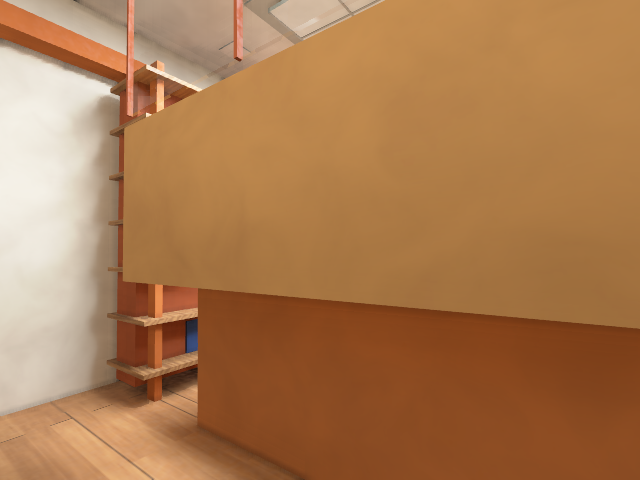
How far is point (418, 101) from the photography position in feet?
3.18

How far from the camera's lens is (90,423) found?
2.29 meters

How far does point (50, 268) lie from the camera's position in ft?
8.75

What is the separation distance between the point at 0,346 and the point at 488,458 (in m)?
3.18

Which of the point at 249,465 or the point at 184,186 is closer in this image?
the point at 184,186

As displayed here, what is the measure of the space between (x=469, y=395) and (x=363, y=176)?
91.9cm

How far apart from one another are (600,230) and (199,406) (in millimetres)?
2371

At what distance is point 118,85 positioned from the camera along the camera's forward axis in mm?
2851

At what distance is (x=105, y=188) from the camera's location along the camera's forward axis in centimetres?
301.0

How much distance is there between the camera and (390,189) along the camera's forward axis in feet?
3.32

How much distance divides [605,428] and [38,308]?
3.46 meters

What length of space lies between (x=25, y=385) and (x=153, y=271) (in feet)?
5.80

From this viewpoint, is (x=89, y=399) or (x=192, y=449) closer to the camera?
(x=192, y=449)

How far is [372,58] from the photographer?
1.06 meters

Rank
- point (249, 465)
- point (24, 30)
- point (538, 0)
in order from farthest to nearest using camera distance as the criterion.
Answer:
point (24, 30) > point (249, 465) > point (538, 0)

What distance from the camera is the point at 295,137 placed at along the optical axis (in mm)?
1242

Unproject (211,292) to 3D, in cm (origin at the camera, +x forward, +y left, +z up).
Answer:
(219.0, 71.6, -34.6)

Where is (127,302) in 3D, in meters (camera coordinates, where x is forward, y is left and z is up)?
(2.766, 1.604, -0.521)

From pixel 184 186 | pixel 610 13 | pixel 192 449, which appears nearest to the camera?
pixel 610 13

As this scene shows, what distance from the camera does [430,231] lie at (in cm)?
93.9

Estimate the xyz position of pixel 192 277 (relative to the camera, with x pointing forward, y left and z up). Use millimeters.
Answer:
(1605, 616, -181)

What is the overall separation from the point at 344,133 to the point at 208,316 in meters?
1.61

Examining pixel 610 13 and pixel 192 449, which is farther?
pixel 192 449
